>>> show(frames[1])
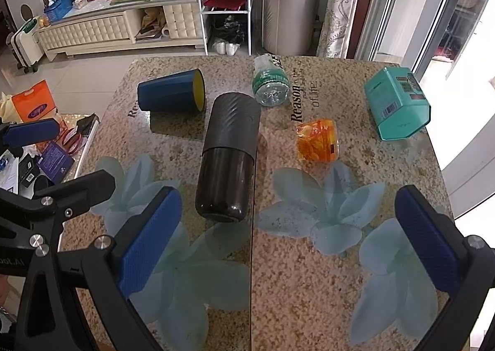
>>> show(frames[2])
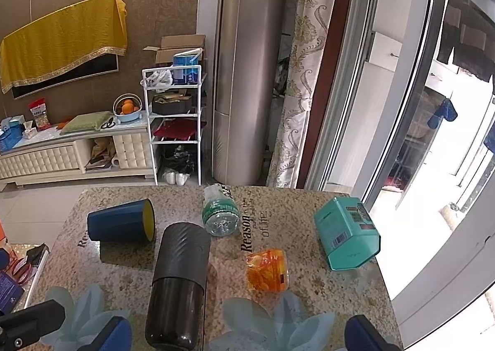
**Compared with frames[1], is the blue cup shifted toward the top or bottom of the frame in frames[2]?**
bottom

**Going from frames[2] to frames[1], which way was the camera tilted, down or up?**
down

